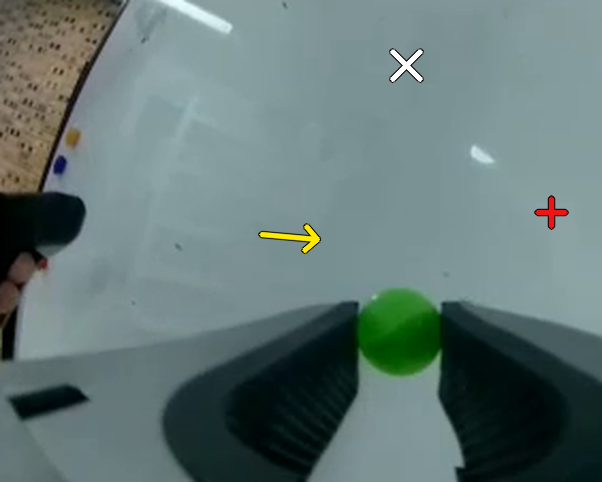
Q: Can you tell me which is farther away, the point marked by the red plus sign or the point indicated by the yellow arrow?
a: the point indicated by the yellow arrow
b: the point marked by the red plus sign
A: a
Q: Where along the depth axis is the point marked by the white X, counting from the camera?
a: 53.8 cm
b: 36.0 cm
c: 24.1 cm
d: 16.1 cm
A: d
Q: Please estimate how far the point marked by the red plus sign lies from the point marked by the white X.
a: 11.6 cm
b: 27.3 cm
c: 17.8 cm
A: a
